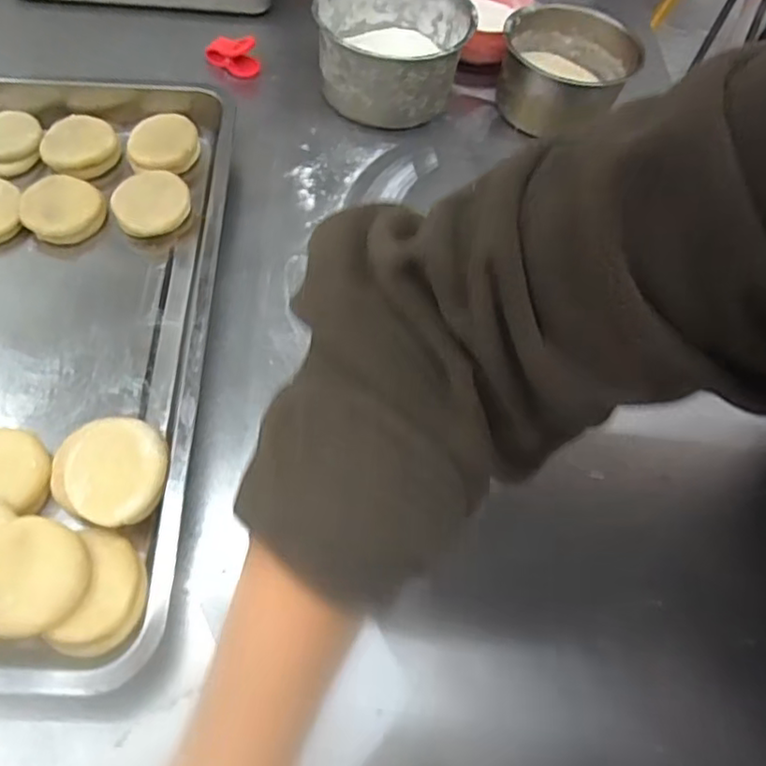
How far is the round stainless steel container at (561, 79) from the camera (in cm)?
64.8
